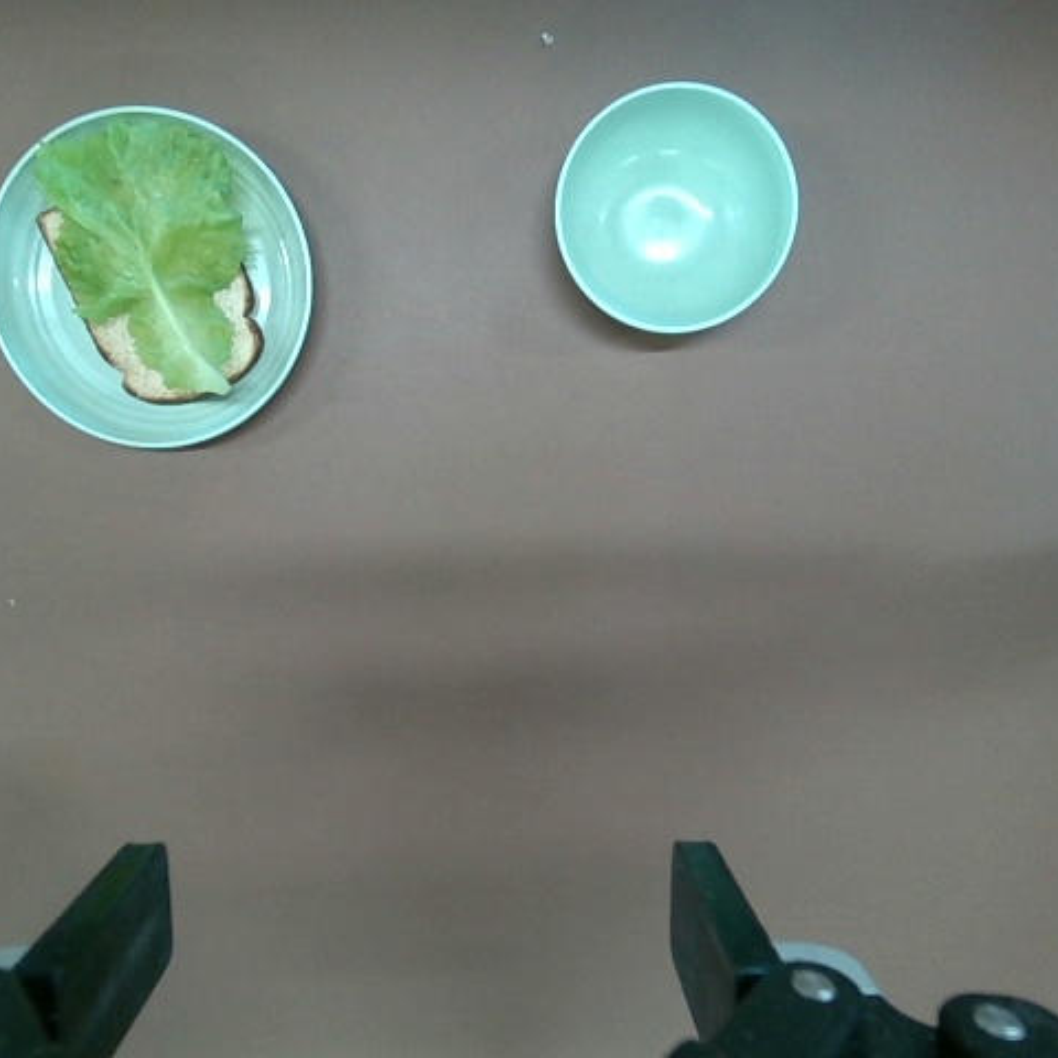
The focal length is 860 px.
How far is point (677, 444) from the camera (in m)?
0.547
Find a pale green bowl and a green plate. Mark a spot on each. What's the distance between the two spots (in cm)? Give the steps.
Pale green bowl: at (677, 186), depth ≈ 50.8 cm
Green plate: at (51, 351), depth ≈ 52.7 cm
Offset across the image ≈ 39.5 cm
Depth offset = 52.7 − 50.8 = 1.9 cm
Total distance = √(offset across the image² + depth offset²) = √(39.5² + 1.9²) = 39.5 cm
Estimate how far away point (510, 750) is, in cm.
58.0
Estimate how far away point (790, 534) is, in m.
0.555
